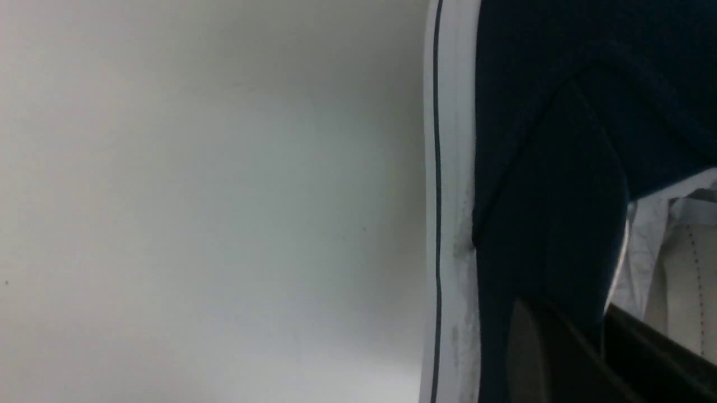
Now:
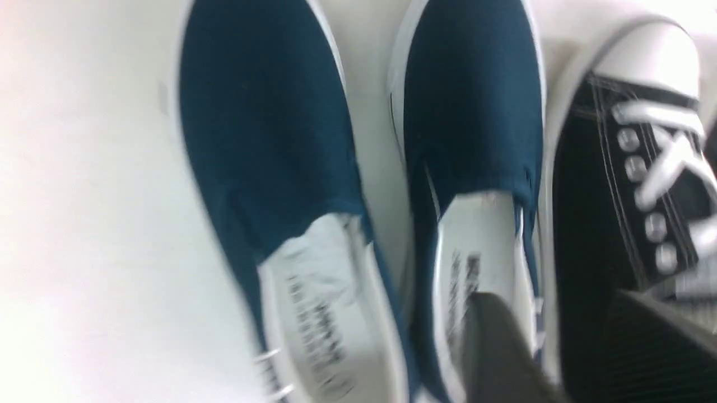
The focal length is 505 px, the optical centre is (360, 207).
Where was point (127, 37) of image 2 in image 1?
out of view
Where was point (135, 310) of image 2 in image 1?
[216, 169]
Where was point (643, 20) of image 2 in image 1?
out of view
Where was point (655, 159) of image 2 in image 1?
out of view
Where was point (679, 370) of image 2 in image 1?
on the gripper
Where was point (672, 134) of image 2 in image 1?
out of view
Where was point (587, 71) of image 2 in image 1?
out of view
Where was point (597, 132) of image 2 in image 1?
out of view
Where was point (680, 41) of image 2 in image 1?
out of view
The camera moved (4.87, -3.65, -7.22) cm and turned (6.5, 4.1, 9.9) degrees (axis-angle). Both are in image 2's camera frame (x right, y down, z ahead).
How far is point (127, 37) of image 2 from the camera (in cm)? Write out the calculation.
Same point in image 1: out of view, so can't triangulate
Depth ≈ 28.1 cm
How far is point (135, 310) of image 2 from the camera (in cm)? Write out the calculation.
Same point in image 1: (216, 169)
Lens distortion: small
Corrected for the turn = (216, 169) rotated by (-6.5, -4.1, -9.9) degrees = (177, 255)
Disparity in y = 255 - 310 = -55 px
Pixels from centre = 255 - 207 = 48 px
Depth = (focal length * move down - pixels from centre * move ahead) / disparity = (505 * (-3.65) - 48 * (-7.22)) / (-55) = (-1843.25 - (-346.56)) / (-55) = -1496.69 / (-55) = 27.2 cm
